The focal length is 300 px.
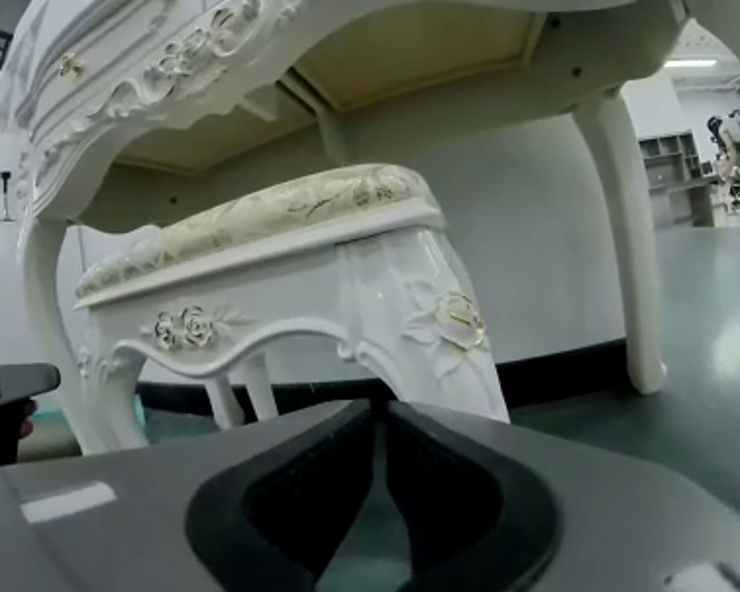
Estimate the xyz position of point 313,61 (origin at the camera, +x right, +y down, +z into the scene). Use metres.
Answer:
(-0.074, -0.286, 0.295)

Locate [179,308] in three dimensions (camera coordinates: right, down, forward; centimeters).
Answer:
(-13.0, 1.1, 18.6)

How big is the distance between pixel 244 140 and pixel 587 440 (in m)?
0.78

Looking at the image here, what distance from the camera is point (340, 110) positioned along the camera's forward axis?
1.400ft

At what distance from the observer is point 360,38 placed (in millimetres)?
271

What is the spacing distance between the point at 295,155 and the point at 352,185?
0.43 metres

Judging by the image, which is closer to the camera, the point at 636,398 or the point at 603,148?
the point at 603,148

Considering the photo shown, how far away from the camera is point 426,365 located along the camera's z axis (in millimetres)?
131

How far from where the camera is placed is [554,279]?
0.50m

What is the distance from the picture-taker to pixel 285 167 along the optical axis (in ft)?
1.66

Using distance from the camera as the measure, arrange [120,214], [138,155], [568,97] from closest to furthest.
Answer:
[568,97]
[138,155]
[120,214]

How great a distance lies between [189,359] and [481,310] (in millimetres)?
495

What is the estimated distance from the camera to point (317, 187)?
0.14 metres

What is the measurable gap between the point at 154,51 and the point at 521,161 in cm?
55.7

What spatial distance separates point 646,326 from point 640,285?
7.6 cm

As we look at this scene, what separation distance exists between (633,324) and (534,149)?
0.35 metres

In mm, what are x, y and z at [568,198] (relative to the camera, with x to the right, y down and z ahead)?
(362, -169, 457)

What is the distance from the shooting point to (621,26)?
21.2 cm

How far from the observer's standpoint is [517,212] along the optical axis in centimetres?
49.1

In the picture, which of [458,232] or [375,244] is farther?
[458,232]

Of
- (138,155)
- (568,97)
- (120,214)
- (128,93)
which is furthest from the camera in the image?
(120,214)

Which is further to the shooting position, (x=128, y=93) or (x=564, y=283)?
(x=564, y=283)

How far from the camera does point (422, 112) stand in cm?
42.4
